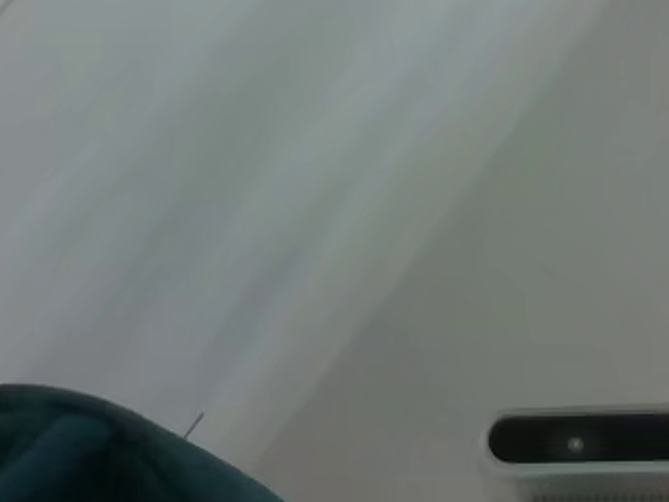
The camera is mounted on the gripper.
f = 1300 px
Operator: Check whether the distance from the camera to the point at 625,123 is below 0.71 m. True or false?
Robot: false
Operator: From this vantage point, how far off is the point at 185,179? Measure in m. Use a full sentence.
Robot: Measured from the camera, the point at 185,179 is 0.93 m away.
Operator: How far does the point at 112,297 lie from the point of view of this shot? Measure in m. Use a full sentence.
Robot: The point at 112,297 sits 0.95 m from the camera.
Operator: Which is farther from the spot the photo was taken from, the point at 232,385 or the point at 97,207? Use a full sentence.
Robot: Comparing the point at 232,385 with the point at 97,207, the object at greater depth is the point at 232,385.
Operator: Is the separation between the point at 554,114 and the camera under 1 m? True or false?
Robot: false
